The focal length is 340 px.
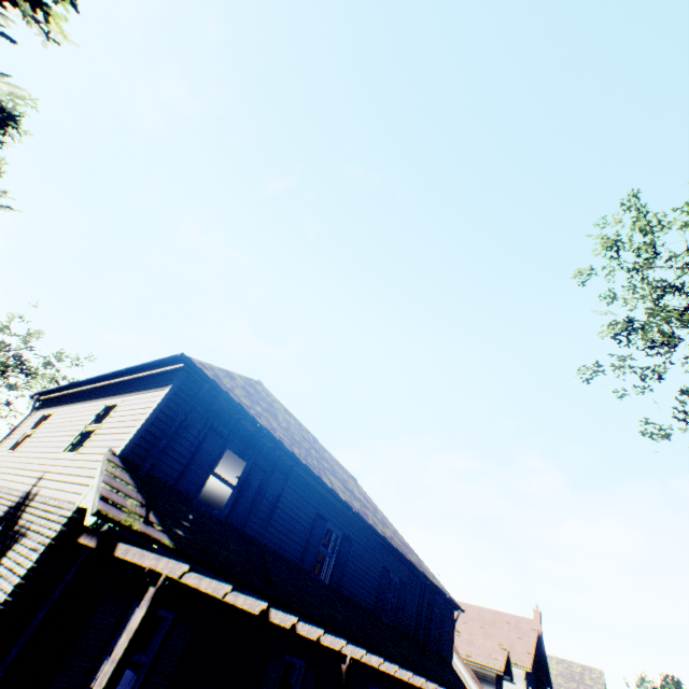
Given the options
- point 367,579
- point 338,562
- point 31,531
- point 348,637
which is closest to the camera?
point 31,531

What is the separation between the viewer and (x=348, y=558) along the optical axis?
12.3m

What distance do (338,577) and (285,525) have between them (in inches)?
130

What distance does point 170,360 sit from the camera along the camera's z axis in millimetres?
8227

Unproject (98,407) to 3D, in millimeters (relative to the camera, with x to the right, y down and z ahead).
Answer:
(-6979, 1787, 9773)

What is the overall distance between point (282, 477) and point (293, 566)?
8.29 feet

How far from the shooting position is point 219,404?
9031 millimetres

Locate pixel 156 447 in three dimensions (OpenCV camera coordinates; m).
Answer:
(-4.10, 2.25, 7.53)

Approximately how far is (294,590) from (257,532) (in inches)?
68.4

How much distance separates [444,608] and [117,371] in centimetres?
1931

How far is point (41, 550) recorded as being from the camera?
19.1 feet

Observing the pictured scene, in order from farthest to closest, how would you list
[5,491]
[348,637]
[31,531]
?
[348,637] → [5,491] → [31,531]

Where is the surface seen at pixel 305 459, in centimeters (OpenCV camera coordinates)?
(-131, 384, 1152)

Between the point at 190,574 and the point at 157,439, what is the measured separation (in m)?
3.27

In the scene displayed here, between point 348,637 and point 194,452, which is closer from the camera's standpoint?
point 194,452

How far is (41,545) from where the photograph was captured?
5957mm

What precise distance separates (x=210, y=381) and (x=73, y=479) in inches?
129

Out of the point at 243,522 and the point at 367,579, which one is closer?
the point at 243,522

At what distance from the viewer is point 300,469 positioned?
10.9m

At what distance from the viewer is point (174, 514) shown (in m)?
7.11

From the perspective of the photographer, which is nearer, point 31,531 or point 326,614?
point 31,531

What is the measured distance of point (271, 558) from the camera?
9.31 m

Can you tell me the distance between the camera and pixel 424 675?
1295 cm
